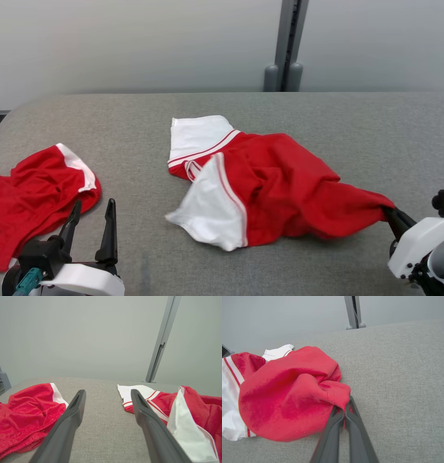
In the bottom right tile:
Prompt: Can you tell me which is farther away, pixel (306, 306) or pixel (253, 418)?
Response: pixel (306, 306)

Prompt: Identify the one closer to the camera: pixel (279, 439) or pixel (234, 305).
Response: pixel (279, 439)

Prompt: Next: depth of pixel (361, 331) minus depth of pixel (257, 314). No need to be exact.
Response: -0.32 m

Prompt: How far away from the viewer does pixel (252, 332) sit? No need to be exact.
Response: 0.79 m

